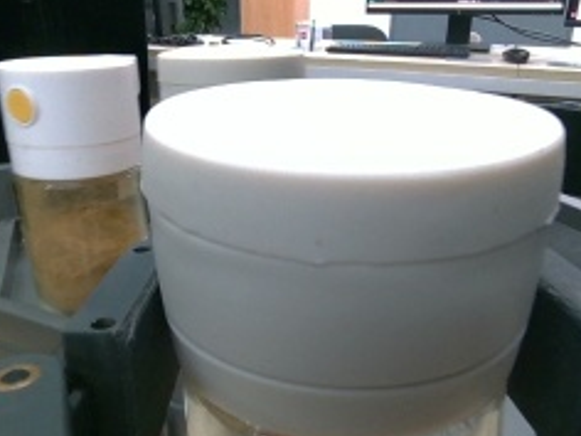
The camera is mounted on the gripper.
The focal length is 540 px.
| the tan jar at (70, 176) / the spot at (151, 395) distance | 0.180 m. |
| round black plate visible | No. |
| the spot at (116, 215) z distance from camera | 0.252 m. |
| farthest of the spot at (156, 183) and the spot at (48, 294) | The spot at (48, 294). |
